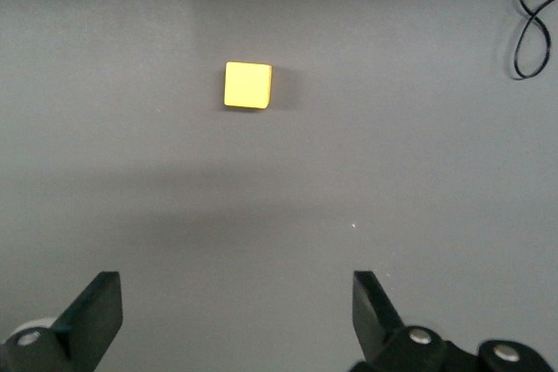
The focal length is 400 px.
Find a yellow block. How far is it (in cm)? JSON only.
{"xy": [246, 78], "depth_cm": 45.6}
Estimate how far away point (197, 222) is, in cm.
54.9
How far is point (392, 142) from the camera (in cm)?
50.3
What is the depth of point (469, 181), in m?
0.504
